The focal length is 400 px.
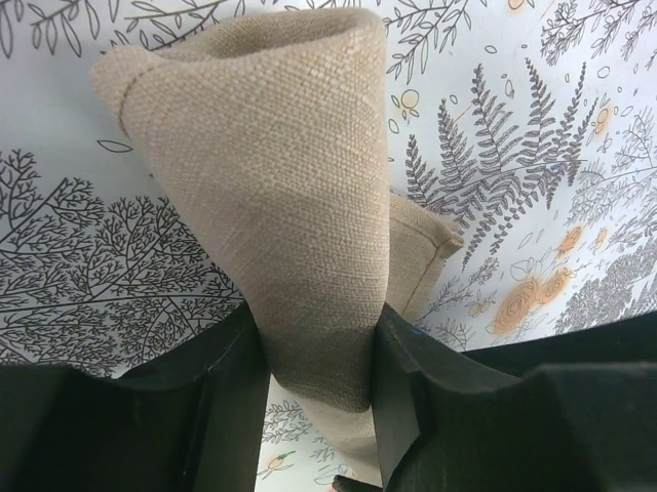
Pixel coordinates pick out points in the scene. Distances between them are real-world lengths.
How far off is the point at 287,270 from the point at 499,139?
13.3cm

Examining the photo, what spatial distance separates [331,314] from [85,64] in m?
0.083

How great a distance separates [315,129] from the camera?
78mm

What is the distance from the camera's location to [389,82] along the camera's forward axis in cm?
13.5

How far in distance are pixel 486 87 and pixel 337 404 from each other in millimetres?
133

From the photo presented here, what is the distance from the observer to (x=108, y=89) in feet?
0.257

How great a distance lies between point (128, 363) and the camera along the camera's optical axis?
0.134 meters

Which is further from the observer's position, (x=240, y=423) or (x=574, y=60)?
(x=574, y=60)

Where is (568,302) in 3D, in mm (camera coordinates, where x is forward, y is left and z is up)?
(314, -195, -42)

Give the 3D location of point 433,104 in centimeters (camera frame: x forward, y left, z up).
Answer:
(14.9, -4.2, 5.4)

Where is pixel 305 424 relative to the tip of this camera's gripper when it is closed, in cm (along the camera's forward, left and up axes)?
(5.4, 0.6, -7.1)

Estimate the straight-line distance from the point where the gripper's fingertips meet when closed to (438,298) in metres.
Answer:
0.091

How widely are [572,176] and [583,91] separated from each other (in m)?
0.050

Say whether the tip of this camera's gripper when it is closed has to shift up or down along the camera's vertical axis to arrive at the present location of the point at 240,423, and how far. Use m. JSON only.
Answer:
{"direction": "down", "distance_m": 0.021}

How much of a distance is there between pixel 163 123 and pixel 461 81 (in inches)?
4.69

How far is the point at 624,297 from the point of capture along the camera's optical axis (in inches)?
15.20

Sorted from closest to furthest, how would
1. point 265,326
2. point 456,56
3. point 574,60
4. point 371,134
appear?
point 371,134 < point 265,326 < point 456,56 < point 574,60

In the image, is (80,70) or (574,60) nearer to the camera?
(80,70)

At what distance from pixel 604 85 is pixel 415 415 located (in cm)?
21.7

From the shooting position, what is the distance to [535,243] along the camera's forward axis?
9.44 inches

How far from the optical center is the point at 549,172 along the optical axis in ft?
0.697

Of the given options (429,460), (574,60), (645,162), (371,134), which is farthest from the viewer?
(645,162)

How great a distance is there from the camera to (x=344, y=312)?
10.5cm

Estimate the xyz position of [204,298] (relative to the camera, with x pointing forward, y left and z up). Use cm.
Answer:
(13.7, 3.9, -1.7)

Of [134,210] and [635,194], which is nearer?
[134,210]

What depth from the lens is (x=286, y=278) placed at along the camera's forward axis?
0.096 metres

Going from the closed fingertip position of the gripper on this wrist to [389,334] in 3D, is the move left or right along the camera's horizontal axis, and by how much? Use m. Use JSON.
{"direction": "right", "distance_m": 0.018}
